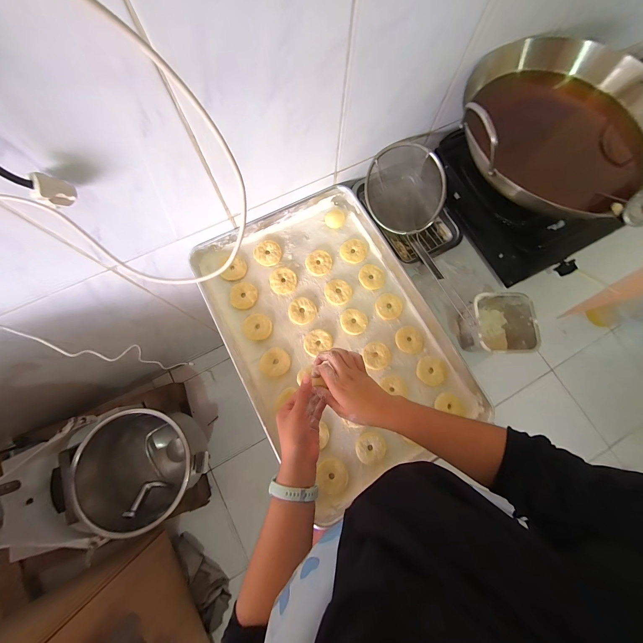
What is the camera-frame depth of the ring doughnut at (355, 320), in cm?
59.9
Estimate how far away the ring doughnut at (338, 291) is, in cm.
60.9
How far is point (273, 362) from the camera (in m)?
0.563
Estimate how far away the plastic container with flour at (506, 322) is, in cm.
56.7
